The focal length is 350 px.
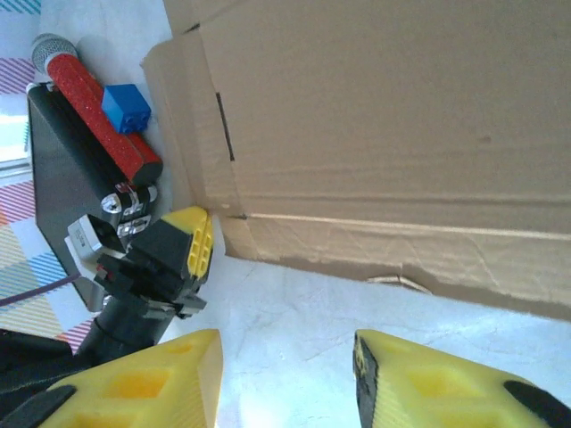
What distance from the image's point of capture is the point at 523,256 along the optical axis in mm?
183

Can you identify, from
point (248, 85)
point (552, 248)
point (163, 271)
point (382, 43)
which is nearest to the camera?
point (552, 248)

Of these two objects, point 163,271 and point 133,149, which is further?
point 133,149

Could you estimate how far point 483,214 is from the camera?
190 mm

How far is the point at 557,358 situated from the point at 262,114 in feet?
0.789

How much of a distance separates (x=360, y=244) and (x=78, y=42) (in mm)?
431

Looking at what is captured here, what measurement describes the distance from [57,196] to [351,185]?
41.8 centimetres

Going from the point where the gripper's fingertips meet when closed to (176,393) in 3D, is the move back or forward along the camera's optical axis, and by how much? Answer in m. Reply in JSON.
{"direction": "back", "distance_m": 0.031}

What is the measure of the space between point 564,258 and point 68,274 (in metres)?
0.629

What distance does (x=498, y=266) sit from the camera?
19.3 centimetres

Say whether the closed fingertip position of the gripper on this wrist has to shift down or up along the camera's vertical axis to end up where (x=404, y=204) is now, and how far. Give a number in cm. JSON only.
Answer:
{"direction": "up", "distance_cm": 4.2}

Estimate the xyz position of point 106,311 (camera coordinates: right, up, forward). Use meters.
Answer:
(-0.150, -0.083, 0.300)

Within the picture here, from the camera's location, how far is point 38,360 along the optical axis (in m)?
0.249

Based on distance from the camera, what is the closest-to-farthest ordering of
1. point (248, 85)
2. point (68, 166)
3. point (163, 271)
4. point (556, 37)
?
point (556, 37), point (248, 85), point (163, 271), point (68, 166)

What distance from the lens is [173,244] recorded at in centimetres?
30.4

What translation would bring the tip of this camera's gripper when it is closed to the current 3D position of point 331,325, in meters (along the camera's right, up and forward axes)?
(0.041, -0.058, 0.204)

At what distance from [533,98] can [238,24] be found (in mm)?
198

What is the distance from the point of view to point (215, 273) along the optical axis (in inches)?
15.53

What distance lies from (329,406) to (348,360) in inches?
2.81

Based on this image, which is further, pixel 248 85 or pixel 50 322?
pixel 50 322

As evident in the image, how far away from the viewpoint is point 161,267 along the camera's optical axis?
0.301 m

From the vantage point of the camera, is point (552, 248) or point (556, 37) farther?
point (552, 248)

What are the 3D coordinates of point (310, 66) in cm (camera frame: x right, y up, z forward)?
(1.9, 9.8, 23.0)

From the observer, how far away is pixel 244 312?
381 millimetres

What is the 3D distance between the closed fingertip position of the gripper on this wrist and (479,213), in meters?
0.149

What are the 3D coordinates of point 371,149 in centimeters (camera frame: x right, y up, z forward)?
(5.7, 4.2, 22.1)

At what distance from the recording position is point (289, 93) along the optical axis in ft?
0.815
